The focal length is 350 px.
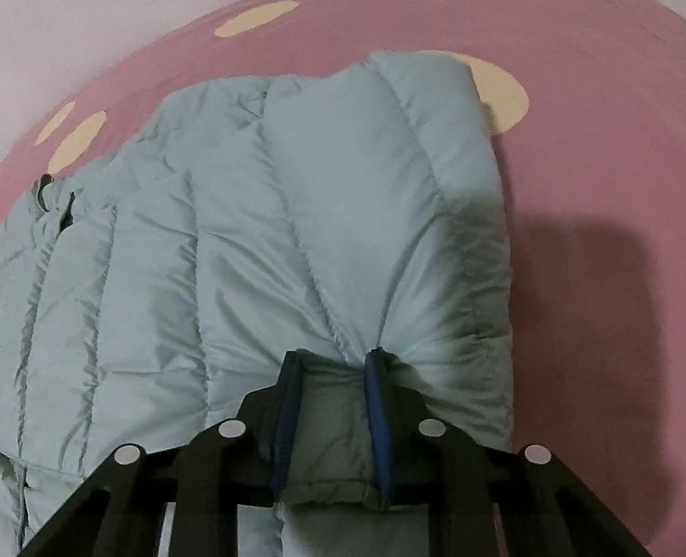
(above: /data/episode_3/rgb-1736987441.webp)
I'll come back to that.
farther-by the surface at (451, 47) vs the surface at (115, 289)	73 millimetres
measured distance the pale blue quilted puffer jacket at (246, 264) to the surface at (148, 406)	65 millimetres
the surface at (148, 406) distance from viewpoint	102 millimetres
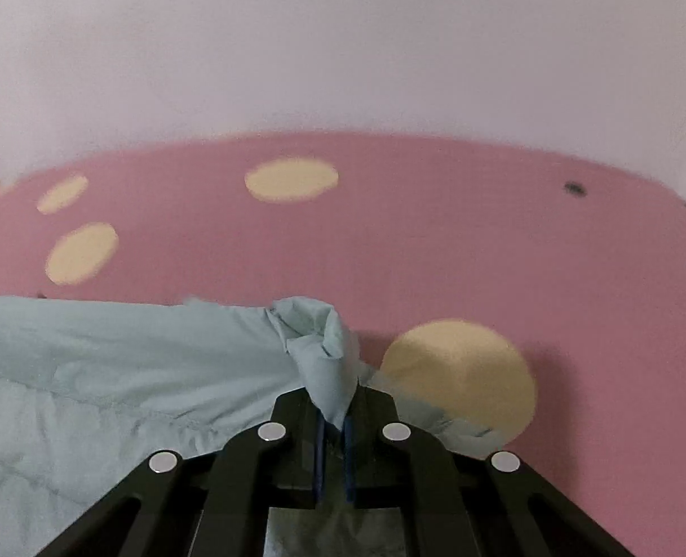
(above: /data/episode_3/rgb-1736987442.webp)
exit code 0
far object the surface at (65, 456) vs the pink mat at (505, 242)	The pink mat at (505, 242)
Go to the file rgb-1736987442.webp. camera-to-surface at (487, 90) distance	427 millimetres
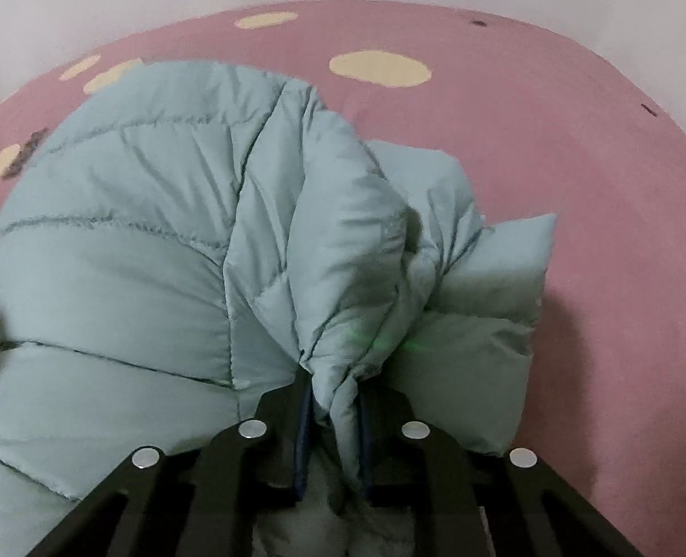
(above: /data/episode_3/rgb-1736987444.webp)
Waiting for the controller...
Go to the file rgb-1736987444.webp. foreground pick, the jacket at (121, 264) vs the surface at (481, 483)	The surface at (481, 483)
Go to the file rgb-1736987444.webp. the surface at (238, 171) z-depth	137 millimetres
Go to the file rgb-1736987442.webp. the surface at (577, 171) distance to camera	436 millimetres
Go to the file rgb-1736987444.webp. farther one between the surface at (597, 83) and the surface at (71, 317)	The surface at (597, 83)
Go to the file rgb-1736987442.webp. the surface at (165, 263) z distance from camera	290 millimetres
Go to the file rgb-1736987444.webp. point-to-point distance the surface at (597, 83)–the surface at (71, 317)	677 millimetres
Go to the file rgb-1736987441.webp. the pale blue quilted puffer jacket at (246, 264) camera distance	130 millimetres
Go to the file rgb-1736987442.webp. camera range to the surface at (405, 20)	373 millimetres
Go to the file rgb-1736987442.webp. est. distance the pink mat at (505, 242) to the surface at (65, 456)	405 millimetres
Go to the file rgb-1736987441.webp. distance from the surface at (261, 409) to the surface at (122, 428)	65 millimetres
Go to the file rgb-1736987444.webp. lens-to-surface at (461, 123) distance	252 millimetres
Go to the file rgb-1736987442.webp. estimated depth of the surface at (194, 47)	409 millimetres
